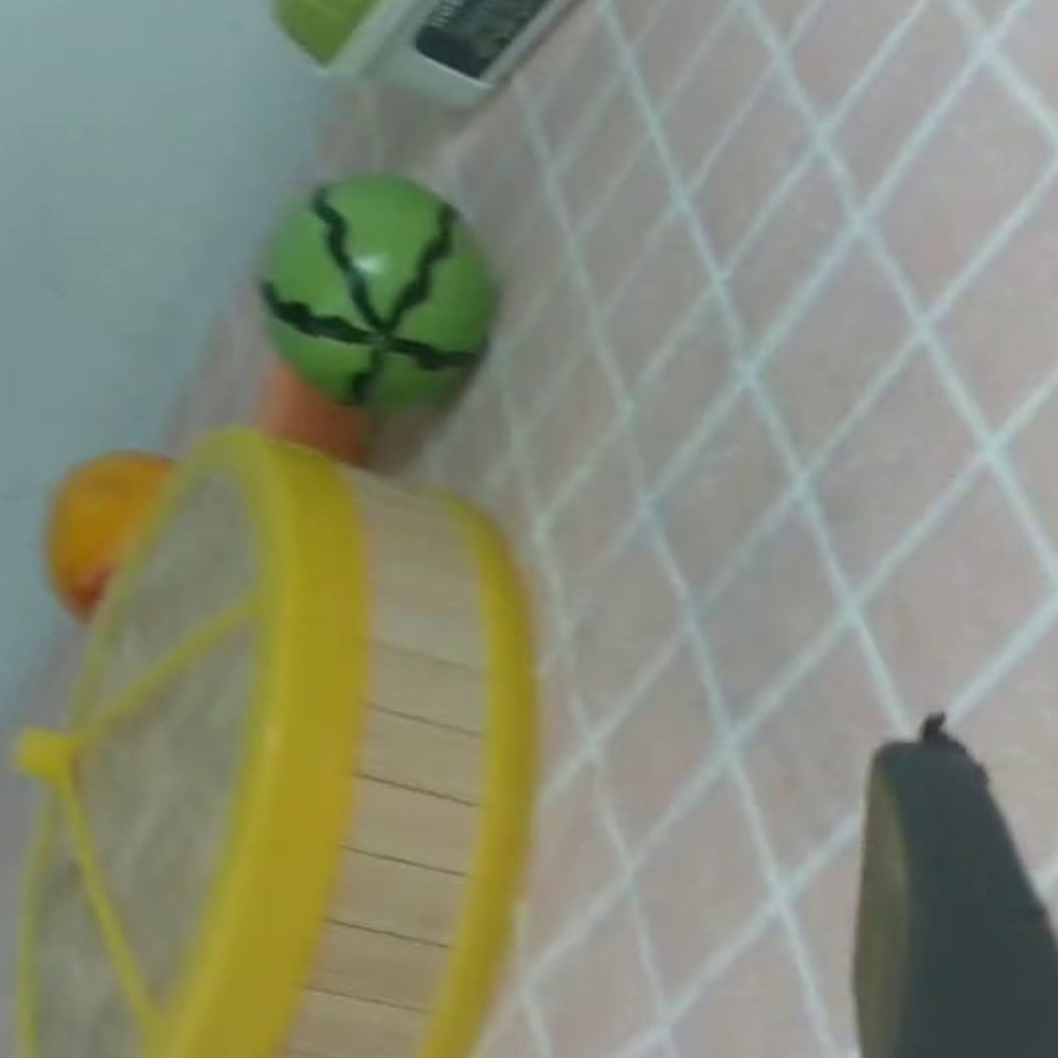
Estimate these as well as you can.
### Would the watermelon ball go between two walls 20cm apart? (yes/no)
yes

### distance camera the watermelon ball
I need it in centimetres. No need to be exact. Leave out the unit.
57

### Distance of the watermelon ball at (377, 288) relative to the basket at (288, 773) (centimetres)? No need to be exact. Leave out the unit.
17

